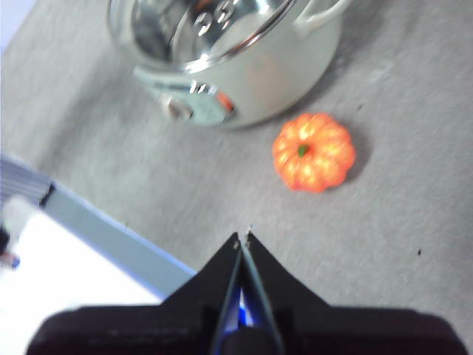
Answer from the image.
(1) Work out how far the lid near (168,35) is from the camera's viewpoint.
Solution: 451 mm
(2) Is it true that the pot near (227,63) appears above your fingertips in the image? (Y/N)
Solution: Y
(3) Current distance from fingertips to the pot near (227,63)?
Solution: 210 mm
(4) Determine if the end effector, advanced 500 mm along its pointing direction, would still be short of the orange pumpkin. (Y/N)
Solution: N
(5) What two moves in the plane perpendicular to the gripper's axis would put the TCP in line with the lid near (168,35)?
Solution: 99 mm left, then 87 mm up
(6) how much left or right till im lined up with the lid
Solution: 99 mm left
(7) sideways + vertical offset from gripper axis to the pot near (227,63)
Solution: 13 mm left, then 59 mm up
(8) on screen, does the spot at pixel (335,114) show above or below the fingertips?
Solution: above
